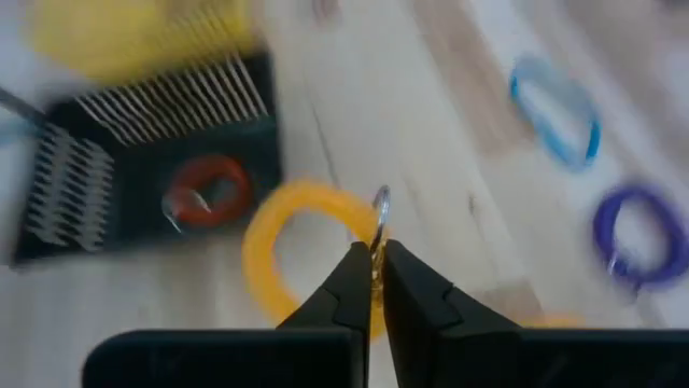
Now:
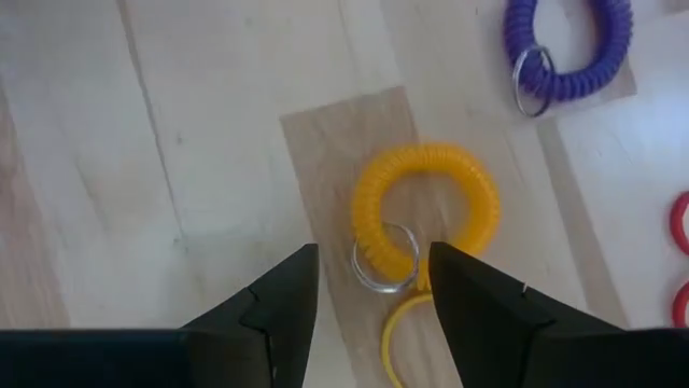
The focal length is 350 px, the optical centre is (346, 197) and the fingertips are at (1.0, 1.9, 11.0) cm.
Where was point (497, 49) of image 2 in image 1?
[588, 244]
